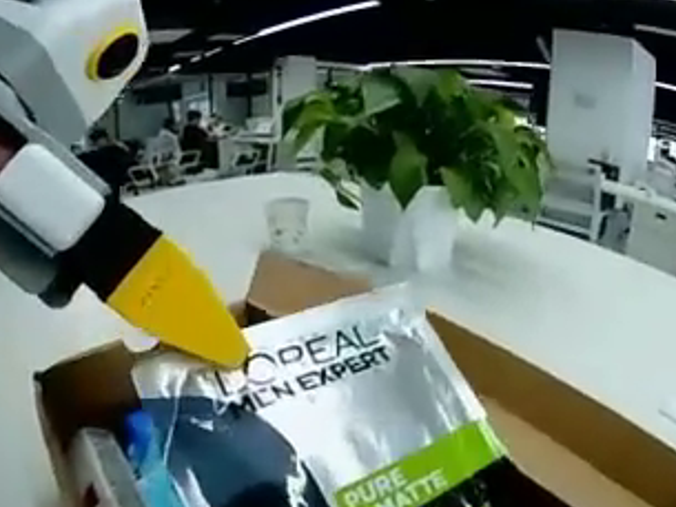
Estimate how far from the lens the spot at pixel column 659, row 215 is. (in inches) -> Approx. 97.9in.
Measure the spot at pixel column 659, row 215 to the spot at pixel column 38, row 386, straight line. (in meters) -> Approx. 3.172m.
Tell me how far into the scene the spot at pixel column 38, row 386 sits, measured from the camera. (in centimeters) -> Approx. 22.3cm.
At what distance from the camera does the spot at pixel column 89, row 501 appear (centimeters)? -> Approx. 19.5cm.
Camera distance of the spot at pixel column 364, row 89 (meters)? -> Approx. 0.558m.
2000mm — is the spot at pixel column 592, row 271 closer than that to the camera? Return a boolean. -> True
